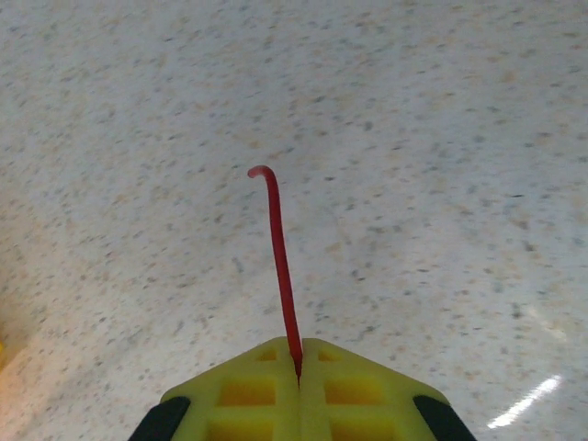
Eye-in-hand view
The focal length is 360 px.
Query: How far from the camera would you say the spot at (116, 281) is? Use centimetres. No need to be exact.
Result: Roughly 18 cm.
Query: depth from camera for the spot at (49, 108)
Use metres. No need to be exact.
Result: Around 0.20 m.
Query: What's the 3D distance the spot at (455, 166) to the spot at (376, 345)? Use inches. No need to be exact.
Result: roughly 3 in
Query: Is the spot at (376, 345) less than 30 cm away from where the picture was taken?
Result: Yes
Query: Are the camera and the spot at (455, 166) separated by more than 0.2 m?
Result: No
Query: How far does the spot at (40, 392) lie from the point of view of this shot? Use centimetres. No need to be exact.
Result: Close to 19 cm.
